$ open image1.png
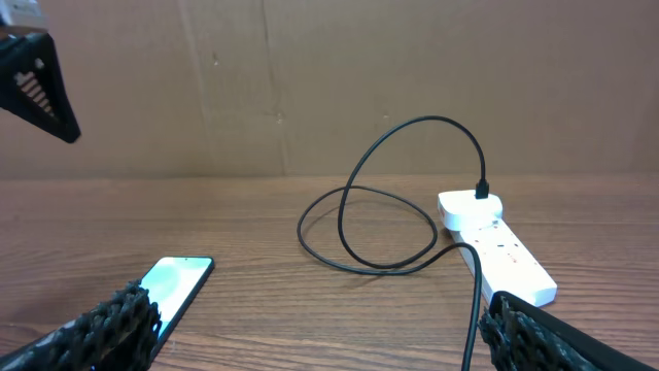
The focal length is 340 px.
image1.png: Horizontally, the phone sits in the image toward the left.
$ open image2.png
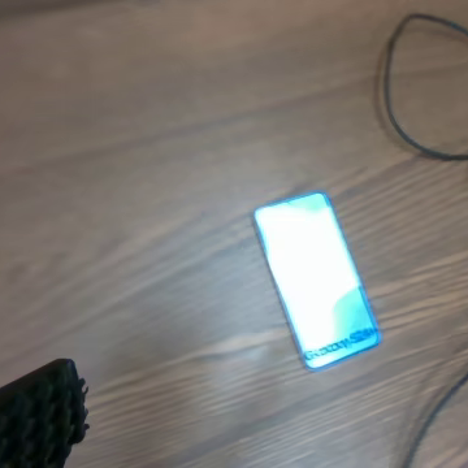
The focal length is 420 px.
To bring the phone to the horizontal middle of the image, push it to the left.
